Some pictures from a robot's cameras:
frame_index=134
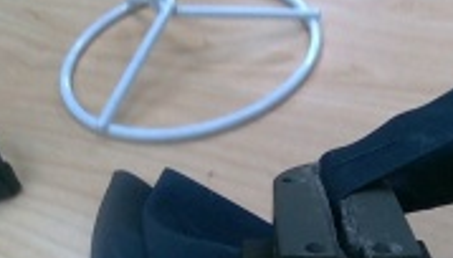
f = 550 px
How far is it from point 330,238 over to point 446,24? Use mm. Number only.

225

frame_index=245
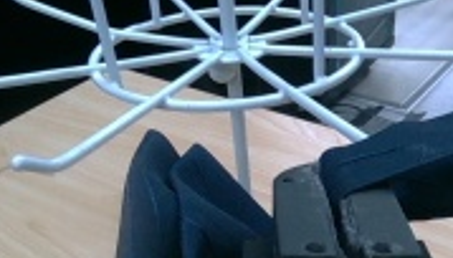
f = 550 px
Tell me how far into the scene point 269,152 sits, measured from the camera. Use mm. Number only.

511

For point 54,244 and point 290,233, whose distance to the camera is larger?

point 54,244

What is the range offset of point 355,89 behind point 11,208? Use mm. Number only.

1508

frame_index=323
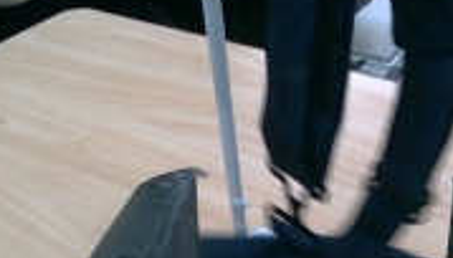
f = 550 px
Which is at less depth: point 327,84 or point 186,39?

point 327,84

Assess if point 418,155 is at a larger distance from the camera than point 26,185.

no

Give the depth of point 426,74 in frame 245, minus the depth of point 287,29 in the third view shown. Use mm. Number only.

1921

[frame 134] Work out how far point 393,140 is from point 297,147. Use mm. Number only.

118

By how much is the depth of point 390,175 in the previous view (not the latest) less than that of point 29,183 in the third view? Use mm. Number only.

288

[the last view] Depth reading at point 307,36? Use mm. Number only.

112

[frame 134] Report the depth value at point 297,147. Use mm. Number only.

231

